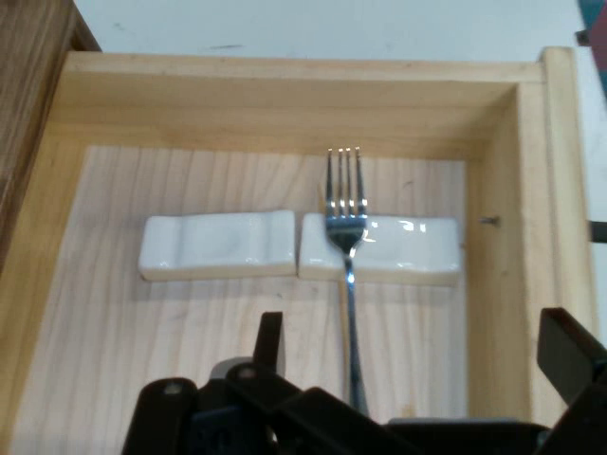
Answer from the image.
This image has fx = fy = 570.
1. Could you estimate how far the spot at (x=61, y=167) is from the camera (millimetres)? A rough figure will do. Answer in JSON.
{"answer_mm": 434}
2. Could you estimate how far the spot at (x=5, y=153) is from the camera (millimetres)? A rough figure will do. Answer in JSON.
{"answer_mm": 314}
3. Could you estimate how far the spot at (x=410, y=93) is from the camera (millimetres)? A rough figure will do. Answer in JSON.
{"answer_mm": 350}
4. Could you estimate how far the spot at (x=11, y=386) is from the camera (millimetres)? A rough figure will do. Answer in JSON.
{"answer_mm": 373}
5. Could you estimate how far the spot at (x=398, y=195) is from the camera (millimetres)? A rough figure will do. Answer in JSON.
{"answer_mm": 408}
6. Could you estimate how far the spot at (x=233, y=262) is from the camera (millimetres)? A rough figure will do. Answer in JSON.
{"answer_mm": 377}
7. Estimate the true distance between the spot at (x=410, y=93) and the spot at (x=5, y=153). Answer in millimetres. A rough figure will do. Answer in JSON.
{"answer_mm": 233}
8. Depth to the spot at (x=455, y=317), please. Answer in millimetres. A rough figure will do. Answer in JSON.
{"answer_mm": 374}
